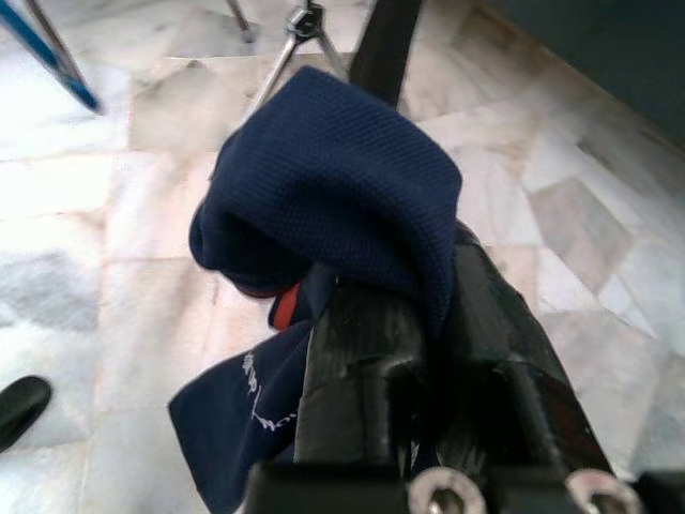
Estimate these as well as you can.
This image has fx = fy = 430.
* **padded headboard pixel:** Padded headboard not found
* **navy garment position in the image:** (333, 182)
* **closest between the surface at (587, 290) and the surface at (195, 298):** The surface at (195, 298)
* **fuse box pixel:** No fuse box visible
